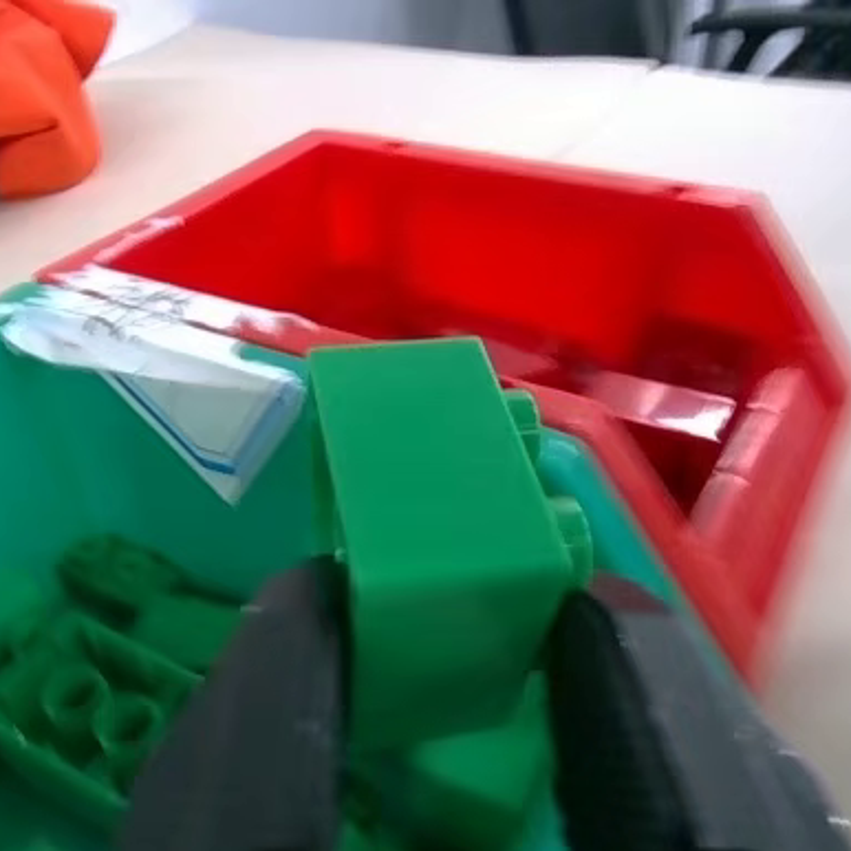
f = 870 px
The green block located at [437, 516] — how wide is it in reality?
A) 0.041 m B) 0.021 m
B) 0.021 m
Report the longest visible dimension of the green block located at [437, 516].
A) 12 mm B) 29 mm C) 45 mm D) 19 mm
C) 45 mm
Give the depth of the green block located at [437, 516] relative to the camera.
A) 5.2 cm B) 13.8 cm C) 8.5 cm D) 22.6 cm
C) 8.5 cm
